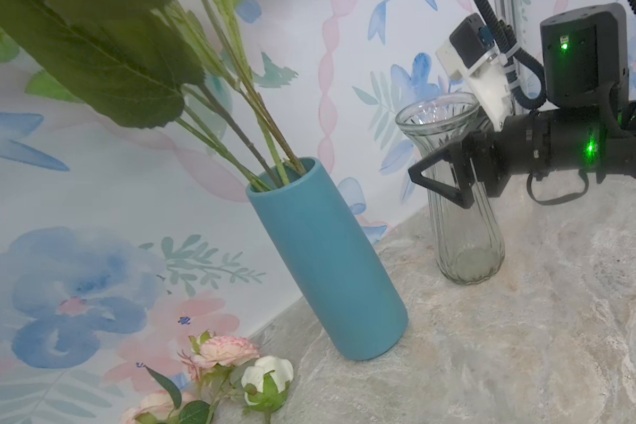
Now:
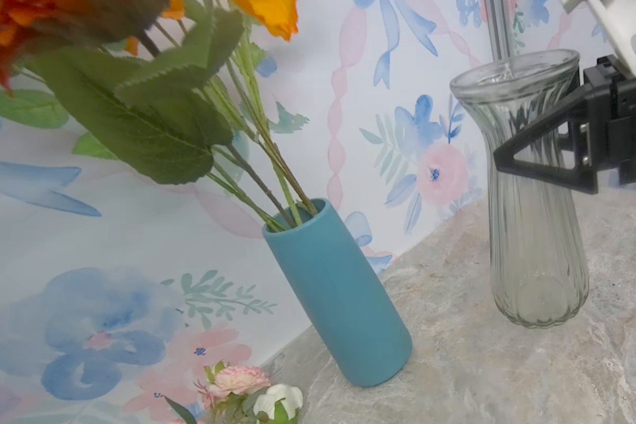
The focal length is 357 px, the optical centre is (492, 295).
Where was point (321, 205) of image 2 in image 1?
[310, 164]
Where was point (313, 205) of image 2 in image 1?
[302, 164]
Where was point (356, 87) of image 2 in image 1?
[349, 40]
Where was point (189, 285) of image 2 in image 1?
[170, 250]
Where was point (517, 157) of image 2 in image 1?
moved
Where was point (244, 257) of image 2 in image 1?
[229, 222]
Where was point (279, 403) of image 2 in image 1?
[268, 375]
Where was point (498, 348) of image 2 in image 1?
[498, 323]
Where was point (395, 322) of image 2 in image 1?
[390, 294]
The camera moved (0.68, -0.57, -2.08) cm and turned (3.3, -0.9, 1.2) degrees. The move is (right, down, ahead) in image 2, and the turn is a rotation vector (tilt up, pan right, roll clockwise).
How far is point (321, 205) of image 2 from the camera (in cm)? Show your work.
In image 1: (310, 164)
Lens distortion: small, but non-square pixels can throw off triangulation
Depth: about 38.6 cm
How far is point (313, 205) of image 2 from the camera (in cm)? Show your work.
In image 1: (302, 164)
Lens distortion: small, but non-square pixels can throw off triangulation
Depth: about 39.0 cm
